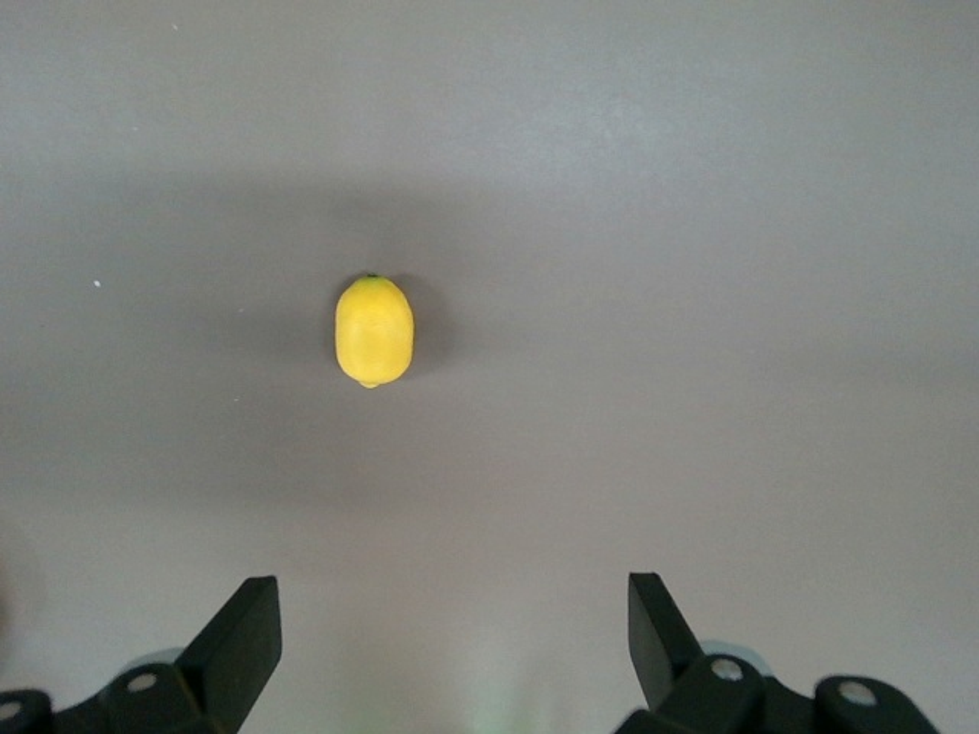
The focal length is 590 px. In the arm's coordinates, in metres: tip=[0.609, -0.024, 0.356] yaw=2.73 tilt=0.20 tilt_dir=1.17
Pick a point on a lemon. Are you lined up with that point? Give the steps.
Lemon: pixel (375, 321)
Where the gripper would land: (474, 310)
Gap right in the image ≈ -0.073 m
Gap up in the image ≈ 0.004 m
Image right, in the arm's axes = (cos(yaw), sin(yaw)) = (cos(2.73), sin(2.73)) = (-0.916, 0.400)
Image up, in the arm's axes = (-sin(yaw), cos(yaw)) = (-0.400, -0.916)
Move = gap right × image right + gap up × image up = -0.073 × (-0.916, 0.400) + 0.004 × (-0.400, -0.916) = (0.065, -0.033) m
Goal = tip + move = (0.609, -0.024) + (0.065, -0.033) = (0.674, -0.057) m
Distance to move = √(0.065² + (-0.033)²) = 0.073 m
Lined up (within 0.02 m)? 0.073 ≥ 0.02, so no
